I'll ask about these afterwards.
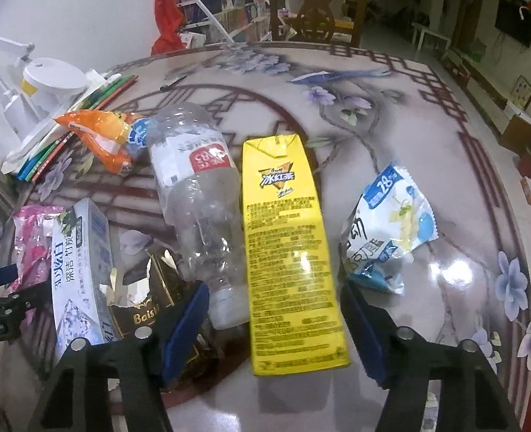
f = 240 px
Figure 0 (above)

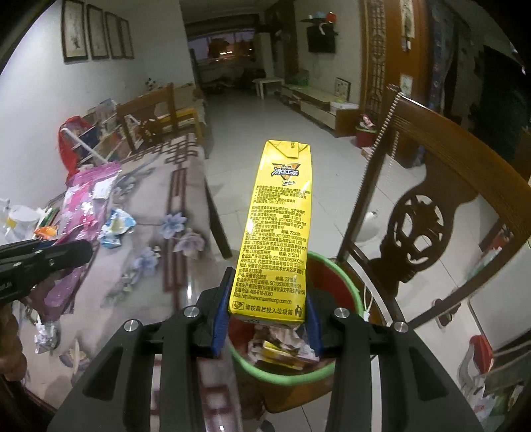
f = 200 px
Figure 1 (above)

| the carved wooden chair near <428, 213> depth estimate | 325 mm |
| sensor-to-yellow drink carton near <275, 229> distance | 112 mm |
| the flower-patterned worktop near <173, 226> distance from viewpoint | 358 mm |
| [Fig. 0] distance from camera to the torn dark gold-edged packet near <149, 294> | 135 mm |
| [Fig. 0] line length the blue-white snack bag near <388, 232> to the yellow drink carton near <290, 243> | 68 mm |
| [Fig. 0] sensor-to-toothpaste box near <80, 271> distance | 128 mm |
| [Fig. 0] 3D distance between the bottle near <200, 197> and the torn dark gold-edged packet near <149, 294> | 71 mm |
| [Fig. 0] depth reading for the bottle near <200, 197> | 138 mm |
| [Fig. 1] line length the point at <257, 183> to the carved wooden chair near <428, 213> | 392 mm |
